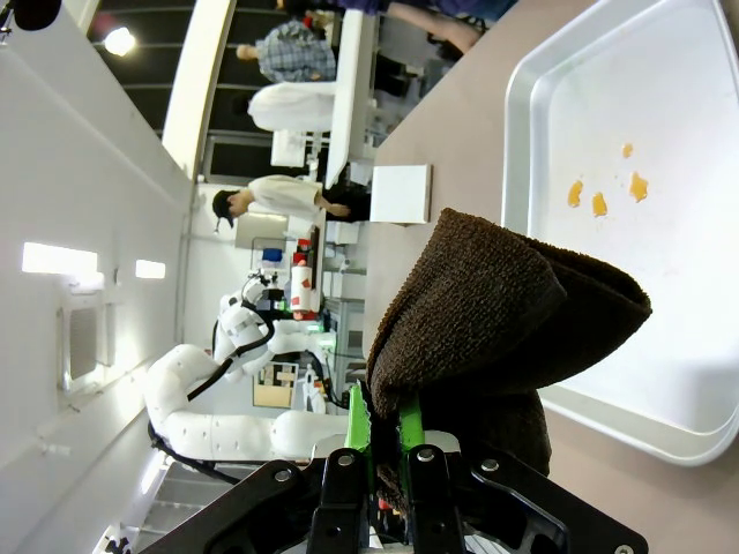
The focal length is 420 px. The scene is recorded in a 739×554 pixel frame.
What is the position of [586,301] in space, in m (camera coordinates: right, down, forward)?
(0.070, 0.005, 0.125)

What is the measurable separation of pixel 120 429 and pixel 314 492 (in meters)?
4.126

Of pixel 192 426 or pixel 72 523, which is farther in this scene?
pixel 72 523

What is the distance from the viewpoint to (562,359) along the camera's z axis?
13.4cm

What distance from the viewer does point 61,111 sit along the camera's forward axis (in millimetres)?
2094

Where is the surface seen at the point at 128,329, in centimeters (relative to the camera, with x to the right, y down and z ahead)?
(-229.5, 42.3, 356.3)

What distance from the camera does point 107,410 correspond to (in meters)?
3.062

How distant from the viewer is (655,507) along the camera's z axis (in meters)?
0.228

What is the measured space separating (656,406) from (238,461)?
2.956ft

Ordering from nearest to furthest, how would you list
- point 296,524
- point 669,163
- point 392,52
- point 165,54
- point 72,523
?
1. point 296,524
2. point 669,163
3. point 72,523
4. point 392,52
5. point 165,54

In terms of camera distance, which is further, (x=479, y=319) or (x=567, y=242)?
(x=567, y=242)

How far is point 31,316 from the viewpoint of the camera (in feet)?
6.647

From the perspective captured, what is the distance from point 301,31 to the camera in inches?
126.03

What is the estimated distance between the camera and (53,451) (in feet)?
7.045

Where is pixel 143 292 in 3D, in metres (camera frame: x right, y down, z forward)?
(-2.311, 0.077, 3.902)

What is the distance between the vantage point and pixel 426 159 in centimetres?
77.8

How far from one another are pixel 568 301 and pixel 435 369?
49 mm

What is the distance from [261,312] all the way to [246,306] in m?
0.050

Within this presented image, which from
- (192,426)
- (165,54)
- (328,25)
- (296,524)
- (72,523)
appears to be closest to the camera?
(296,524)

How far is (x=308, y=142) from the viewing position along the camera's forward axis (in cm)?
464.4

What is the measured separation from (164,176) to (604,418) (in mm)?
4749

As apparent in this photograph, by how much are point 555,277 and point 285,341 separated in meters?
2.413

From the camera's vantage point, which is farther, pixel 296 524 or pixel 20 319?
pixel 20 319
